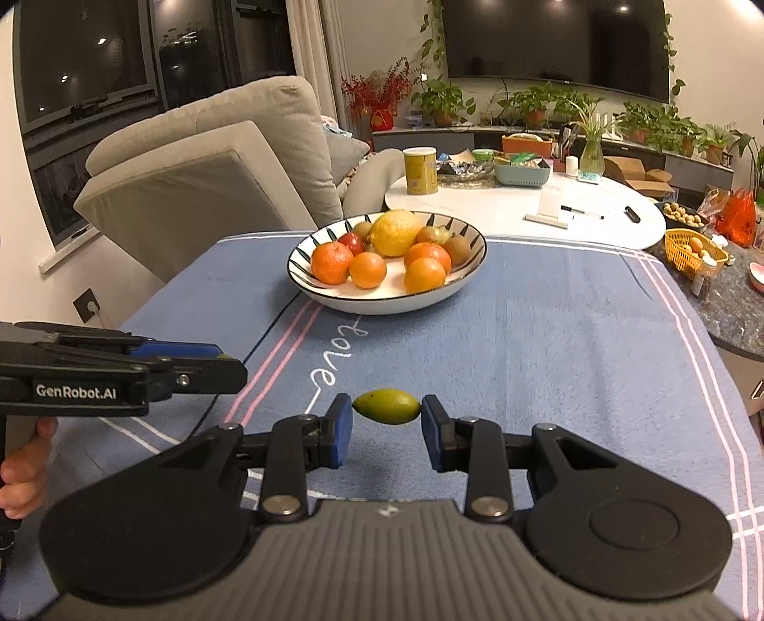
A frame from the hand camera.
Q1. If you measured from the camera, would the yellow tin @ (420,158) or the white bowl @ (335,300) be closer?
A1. the white bowl

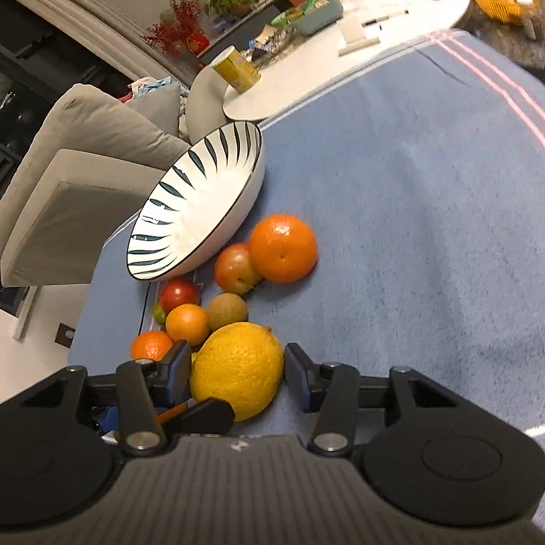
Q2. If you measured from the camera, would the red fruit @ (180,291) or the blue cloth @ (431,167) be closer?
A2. the blue cloth

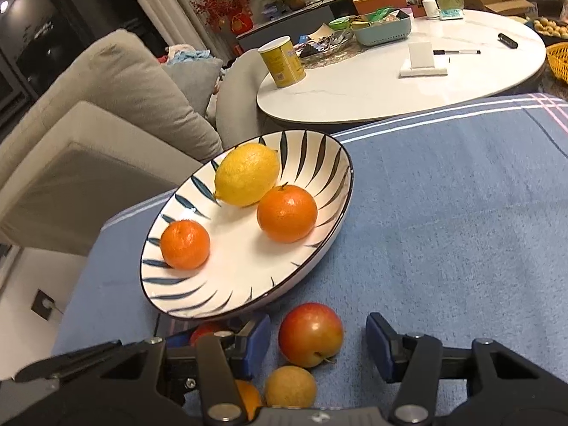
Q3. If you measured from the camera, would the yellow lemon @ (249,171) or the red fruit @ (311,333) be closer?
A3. the red fruit

